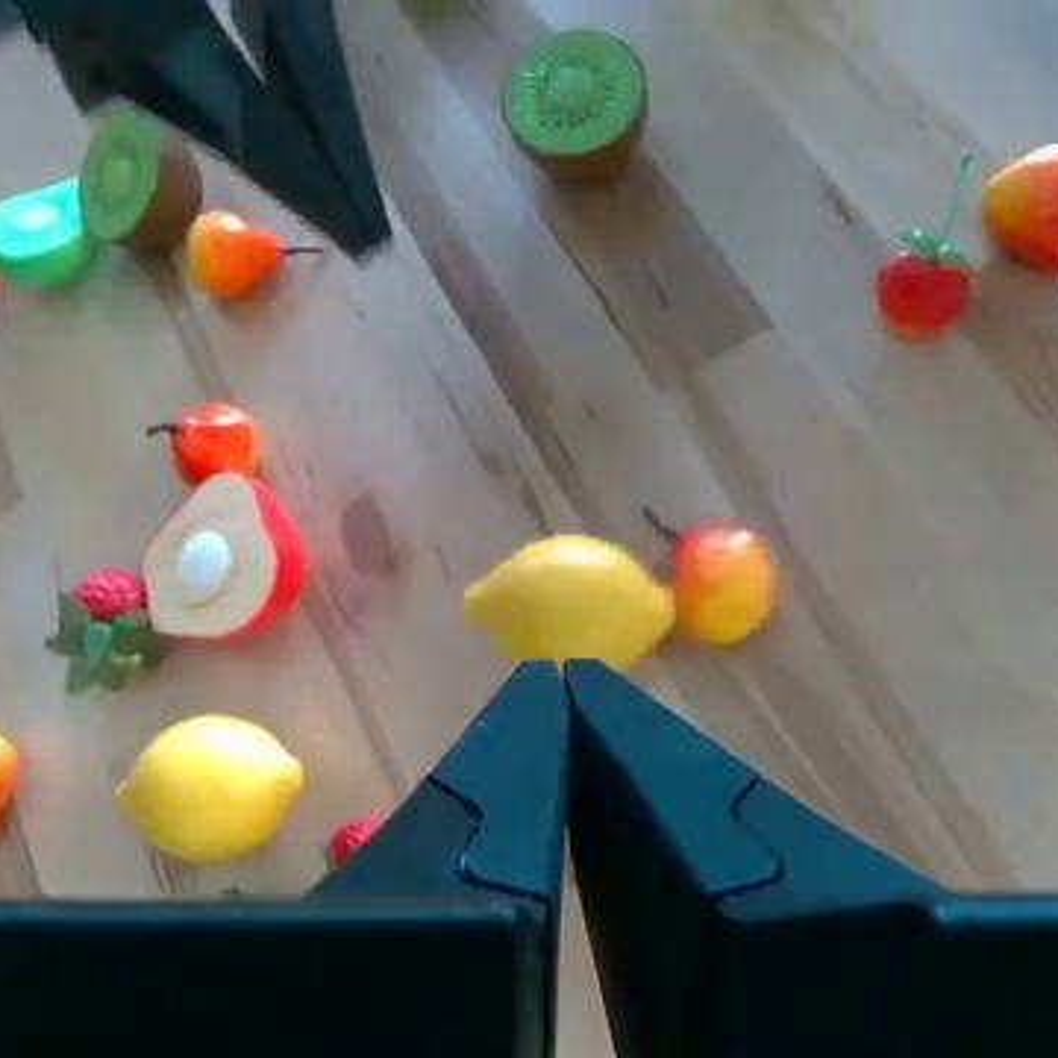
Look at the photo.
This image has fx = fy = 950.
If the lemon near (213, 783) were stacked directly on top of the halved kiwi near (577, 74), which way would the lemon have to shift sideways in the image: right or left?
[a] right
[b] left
[a] right
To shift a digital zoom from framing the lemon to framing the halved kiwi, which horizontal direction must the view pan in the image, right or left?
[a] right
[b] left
[a] right
